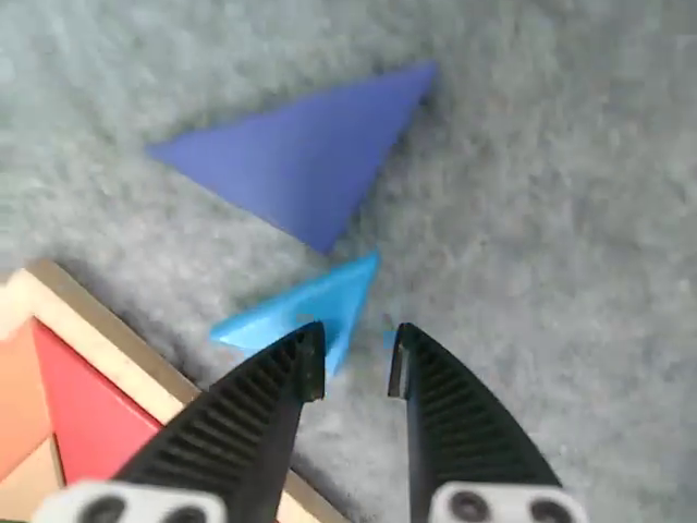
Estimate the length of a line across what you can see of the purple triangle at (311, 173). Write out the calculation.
Real size ~ 3.3 cm
Edge pixels: (290, 105), (333, 243)
Size in pixels = sqrt((333 - 290)**2 + (243 - 105)**2) = 145 px
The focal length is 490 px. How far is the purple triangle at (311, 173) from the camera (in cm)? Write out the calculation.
Distance from the camera = focal length * real size / size in pixels = 490 * 3.3 / 145 = 11.2 cm
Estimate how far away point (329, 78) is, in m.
0.113
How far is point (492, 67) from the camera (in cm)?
10.9
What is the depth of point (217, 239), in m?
0.129
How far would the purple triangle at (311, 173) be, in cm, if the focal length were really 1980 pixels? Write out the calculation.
Distance from the camera = focal length * real size / size in pixels = 1980 * 3.3 / 145 = 45.1 cm
